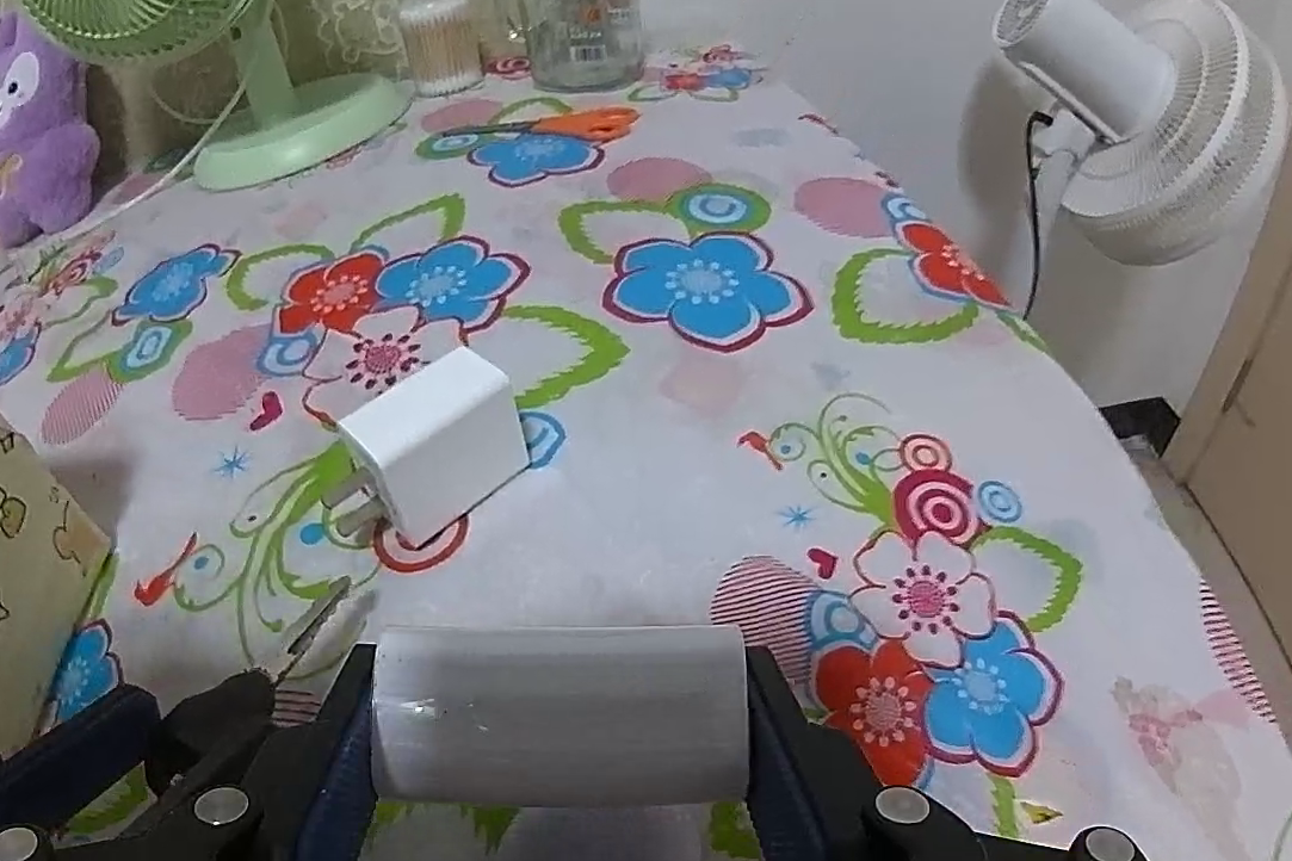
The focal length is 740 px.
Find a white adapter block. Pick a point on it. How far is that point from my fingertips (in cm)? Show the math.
Where the fingertips would meet: at (568, 677), depth ≈ 12.9 cm
White adapter block: at (438, 441), depth ≈ 19.9 cm
Ahead = object depth − fingertip depth = 19.9 − 12.9 = 7.0 cm
Right of the fingertips ≈ -3.5 cm
Down from the fingertips ≈ -4.6 cm
Distance = √(ahead² + right² + down²) = √(7.0² + (-3.5)² + (-4.6)²) = 9.1 cm
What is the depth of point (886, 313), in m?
0.260
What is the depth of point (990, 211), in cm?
71.0
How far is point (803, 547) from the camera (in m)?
0.197
